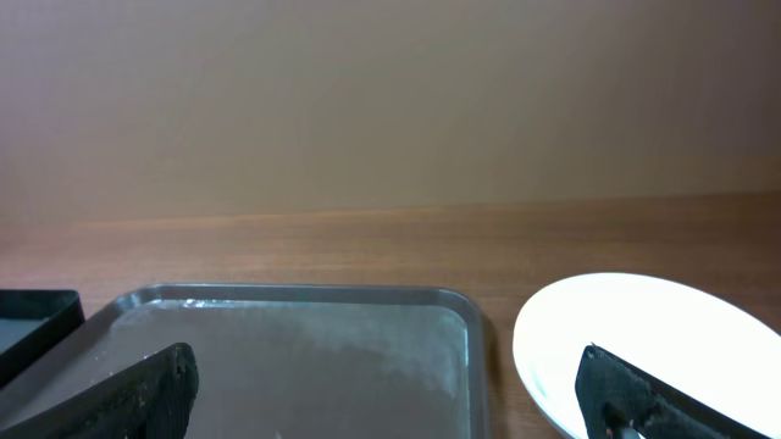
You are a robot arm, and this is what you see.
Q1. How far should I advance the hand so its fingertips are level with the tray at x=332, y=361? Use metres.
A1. 0.190 m

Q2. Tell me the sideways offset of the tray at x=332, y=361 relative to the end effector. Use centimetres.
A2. Left by 4.9 cm

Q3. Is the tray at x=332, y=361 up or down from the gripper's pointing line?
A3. Down

